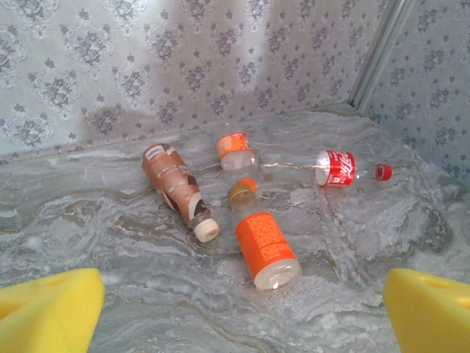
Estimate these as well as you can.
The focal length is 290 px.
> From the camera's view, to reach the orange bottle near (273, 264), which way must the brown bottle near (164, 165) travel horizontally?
right
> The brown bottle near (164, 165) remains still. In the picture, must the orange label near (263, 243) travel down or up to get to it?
up
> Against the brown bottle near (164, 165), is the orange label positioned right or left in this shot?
right
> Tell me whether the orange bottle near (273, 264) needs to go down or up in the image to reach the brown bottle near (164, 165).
up
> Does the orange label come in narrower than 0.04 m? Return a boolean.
false
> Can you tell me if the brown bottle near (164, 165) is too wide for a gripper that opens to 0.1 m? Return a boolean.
false
